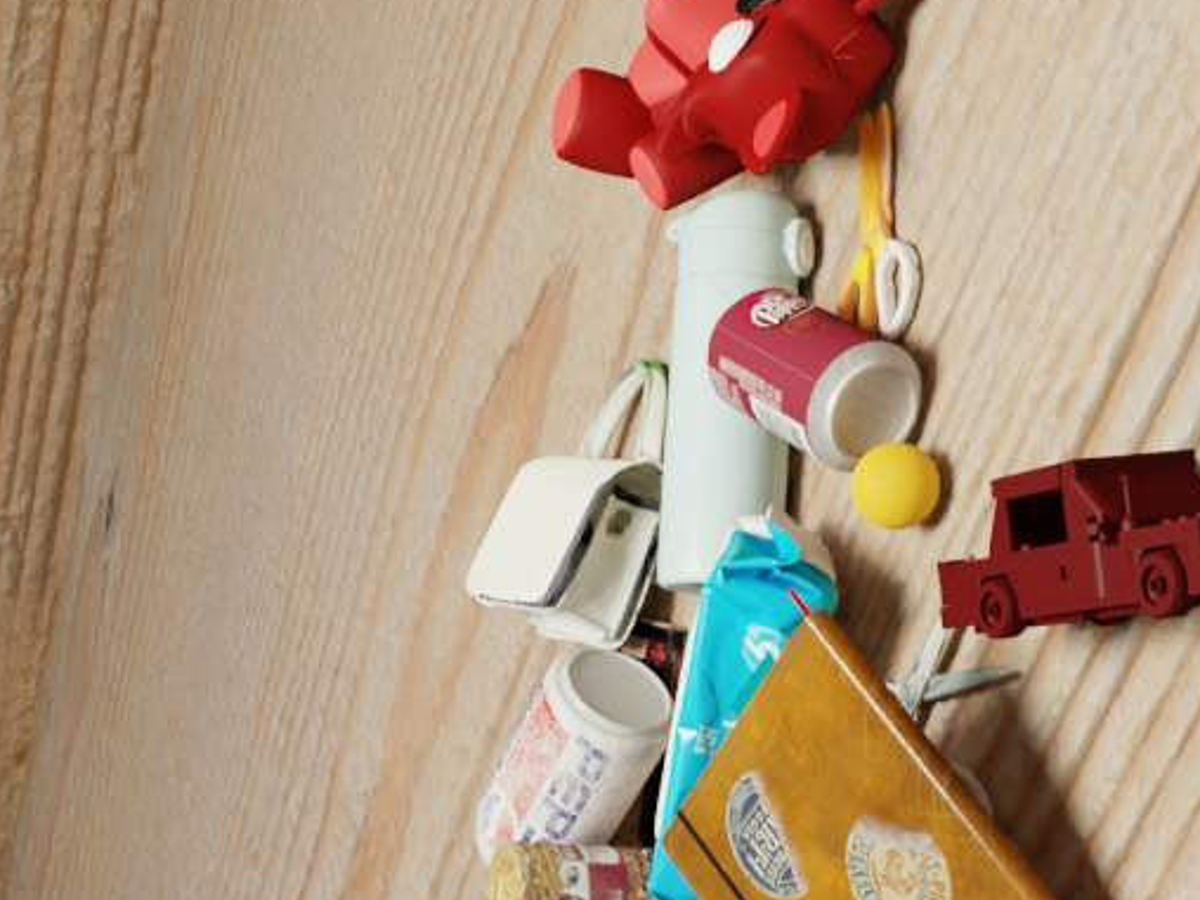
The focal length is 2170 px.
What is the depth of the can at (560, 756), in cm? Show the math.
Edge pixels: (600, 649), (483, 862)
True size across the line of sight ≈ 13.9 cm
Size in pixels = sqrt((600 - 483)^2 + (862 - 649)^2) = 243 px
Distance = focal length * true size / size in pixels = 2170 * 13.9 / 243 = 124.1 cm
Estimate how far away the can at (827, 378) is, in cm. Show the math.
Edge pixels: (710, 334), (912, 432)
True size across the line of sight ≈ 10.9 cm
Size in pixels = sqrt((912 - 710)^2 + (432 - 334)^2) = 225 px
Distance = focal length * true size / size in pixels = 2170 * 10.9 / 225 = 105.1 cm
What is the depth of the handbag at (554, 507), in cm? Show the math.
Edge pixels: (647, 361), (541, 637)
True size across the line of sight ≈ 17.7 cm
Size in pixels = sqrt((647 - 541)^2 + (637 - 361)^2) = 296 px
Distance = focal length * true size / size in pixels = 2170 * 17.7 / 296 = 129.8 cm
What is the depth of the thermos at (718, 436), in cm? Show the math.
Edge pixels: (718, 191), (705, 582)
True size across the line of sight ≈ 20.5 cm
Size in pixels = sqrt((718 - 705)^2 + (582 - 191)^2) = 391 px
Distance = focal length * true size / size in pixels = 2170 * 20.5 / 391 = 113.8 cm
